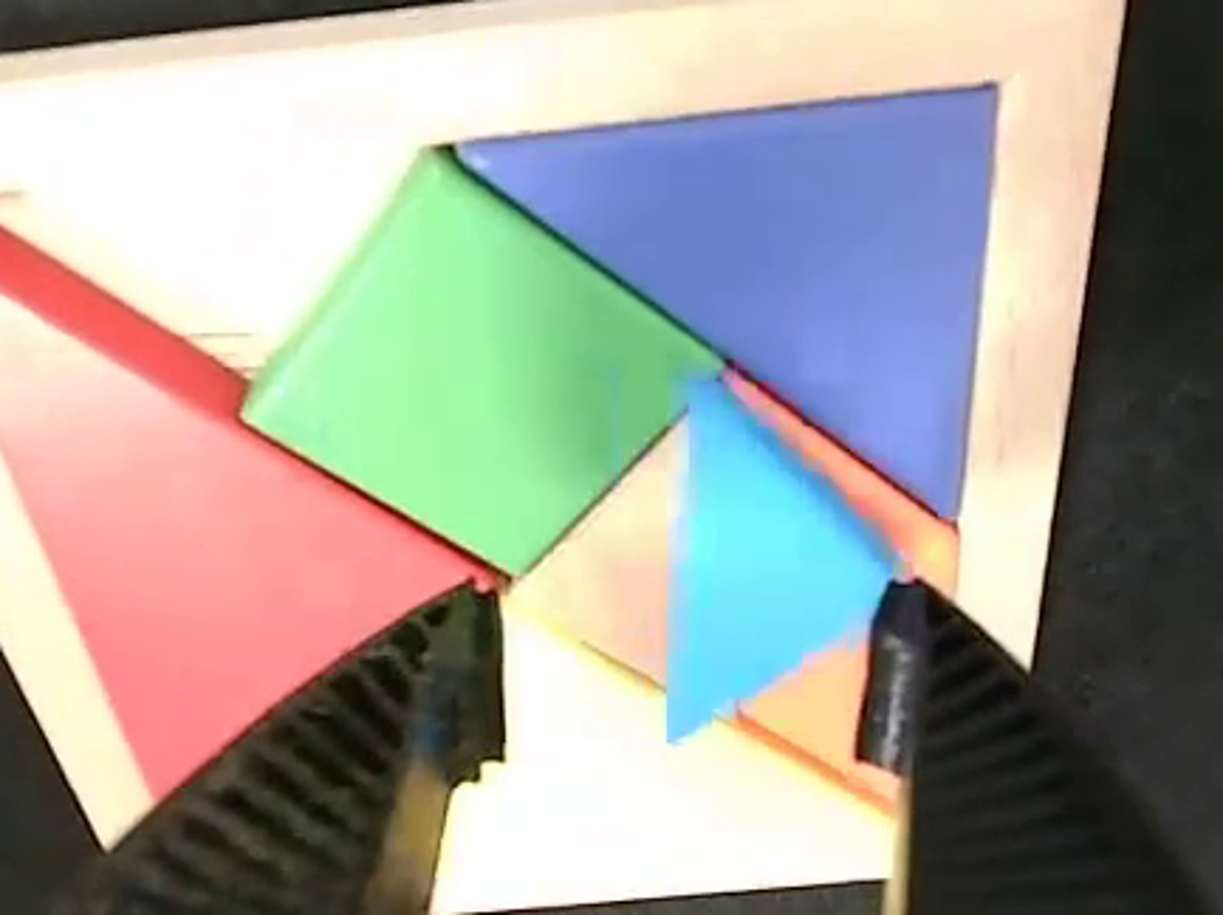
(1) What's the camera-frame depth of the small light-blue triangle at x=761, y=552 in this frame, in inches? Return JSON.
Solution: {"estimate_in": 6}
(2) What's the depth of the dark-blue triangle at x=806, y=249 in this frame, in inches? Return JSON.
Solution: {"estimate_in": 5}
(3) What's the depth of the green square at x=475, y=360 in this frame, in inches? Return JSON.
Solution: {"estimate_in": 5}
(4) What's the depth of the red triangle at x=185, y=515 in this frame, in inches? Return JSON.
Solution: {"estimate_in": 6}
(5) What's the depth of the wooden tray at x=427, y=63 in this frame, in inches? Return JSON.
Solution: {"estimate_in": 5}
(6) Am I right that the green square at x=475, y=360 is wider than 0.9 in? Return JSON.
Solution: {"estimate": true}
